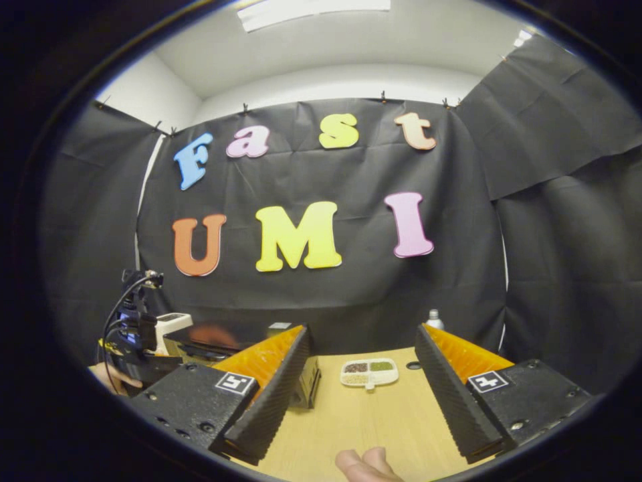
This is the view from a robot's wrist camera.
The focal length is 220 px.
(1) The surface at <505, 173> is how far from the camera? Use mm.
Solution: Looks like 624 millimeters.
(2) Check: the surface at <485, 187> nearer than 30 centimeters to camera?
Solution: no
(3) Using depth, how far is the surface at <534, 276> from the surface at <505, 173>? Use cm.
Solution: Roughly 52.0 centimeters.
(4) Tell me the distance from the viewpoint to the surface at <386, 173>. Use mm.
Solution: Estimated at 836 millimeters.
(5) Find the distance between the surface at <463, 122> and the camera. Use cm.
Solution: I'd estimate 81.6 centimeters.
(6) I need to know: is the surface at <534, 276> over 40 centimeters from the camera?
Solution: yes
